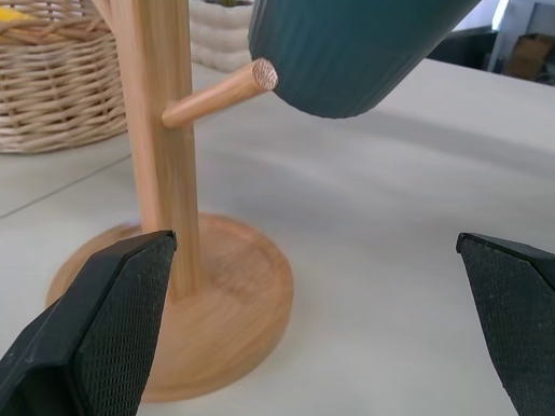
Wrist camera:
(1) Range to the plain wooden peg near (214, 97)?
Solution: approximately 0.138 meters
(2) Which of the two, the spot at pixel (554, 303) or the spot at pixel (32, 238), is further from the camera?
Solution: the spot at pixel (32, 238)
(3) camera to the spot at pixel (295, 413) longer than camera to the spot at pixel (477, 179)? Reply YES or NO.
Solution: NO
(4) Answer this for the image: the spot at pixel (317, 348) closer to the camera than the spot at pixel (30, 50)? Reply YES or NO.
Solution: YES
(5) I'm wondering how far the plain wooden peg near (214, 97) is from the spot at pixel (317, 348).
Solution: approximately 0.135 meters
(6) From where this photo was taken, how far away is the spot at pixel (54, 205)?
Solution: approximately 0.295 meters
